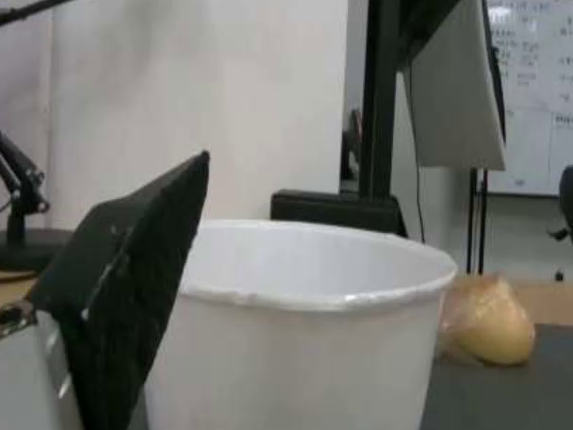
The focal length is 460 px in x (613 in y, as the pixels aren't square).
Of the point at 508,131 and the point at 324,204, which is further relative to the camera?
the point at 508,131

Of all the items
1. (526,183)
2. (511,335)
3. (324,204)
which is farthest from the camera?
(526,183)

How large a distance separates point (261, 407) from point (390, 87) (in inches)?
31.04

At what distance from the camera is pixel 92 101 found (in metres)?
0.89

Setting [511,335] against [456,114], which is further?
[456,114]

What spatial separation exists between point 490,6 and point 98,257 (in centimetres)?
300.4

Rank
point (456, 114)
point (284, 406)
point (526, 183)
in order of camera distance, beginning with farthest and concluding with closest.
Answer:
1. point (526, 183)
2. point (456, 114)
3. point (284, 406)

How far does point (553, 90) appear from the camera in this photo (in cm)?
262.1

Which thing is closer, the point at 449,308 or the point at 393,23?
the point at 449,308

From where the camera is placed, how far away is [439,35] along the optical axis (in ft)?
5.86

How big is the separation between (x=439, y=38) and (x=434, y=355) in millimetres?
1582

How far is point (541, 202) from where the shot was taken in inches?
109.75

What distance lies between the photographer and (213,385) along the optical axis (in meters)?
0.25

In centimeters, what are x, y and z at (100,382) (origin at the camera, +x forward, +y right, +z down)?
(8.6, -3.2, 2.2)

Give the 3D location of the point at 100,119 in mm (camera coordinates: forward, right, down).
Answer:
(893, -341, -136)

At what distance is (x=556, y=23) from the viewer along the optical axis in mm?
2582

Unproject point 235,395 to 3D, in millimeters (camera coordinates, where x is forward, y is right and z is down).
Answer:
(250, -26, 71)

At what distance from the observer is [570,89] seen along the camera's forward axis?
2.61 metres

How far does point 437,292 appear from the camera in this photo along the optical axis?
0.849 feet

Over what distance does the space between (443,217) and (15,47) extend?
8.335ft

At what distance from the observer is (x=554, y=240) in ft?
9.16

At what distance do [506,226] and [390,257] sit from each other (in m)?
2.78

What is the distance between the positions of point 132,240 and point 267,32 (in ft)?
2.60
